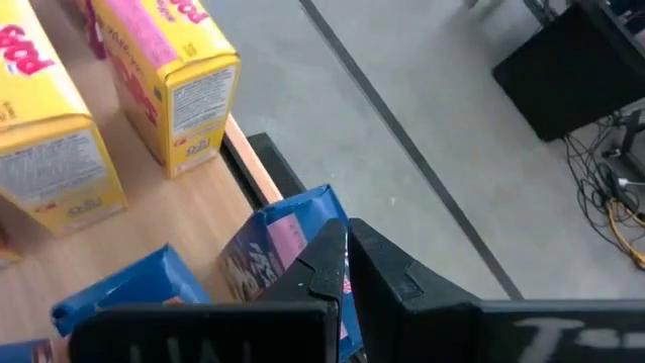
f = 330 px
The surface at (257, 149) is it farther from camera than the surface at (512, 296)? no
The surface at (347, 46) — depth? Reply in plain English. Estimated at 1.72m.
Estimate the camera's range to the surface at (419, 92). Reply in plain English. It's 1.81m away.
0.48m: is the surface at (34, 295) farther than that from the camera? no
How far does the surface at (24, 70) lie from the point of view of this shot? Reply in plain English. The depth is 0.12m.
